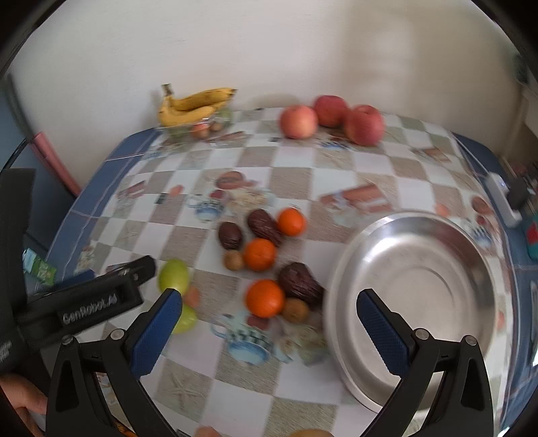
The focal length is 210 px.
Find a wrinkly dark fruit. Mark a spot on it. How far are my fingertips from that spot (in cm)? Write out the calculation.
Where the fingertips would meet: pixel (269, 287), depth ≈ 12.9 cm
Wrinkly dark fruit: pixel (262, 225), depth ≈ 23.0 cm
Forward = object depth - fingertip depth = 23.0 - 12.9 = 10.1 cm
Right of the fingertips ≈ -0.7 cm
Down from the fingertips ≈ -4.3 cm
Total distance = √(forward² + right² + down²) = √(10.1² + (-0.7)² + (-4.3)²) = 11.0 cm
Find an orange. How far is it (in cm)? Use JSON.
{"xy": [264, 301], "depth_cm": 18.0}
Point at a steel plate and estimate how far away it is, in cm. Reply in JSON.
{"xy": [424, 267], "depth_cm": 19.0}
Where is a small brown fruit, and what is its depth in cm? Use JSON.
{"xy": [296, 311], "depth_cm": 17.8}
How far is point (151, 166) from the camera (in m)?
0.393
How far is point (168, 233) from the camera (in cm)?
28.1
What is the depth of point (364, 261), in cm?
20.3
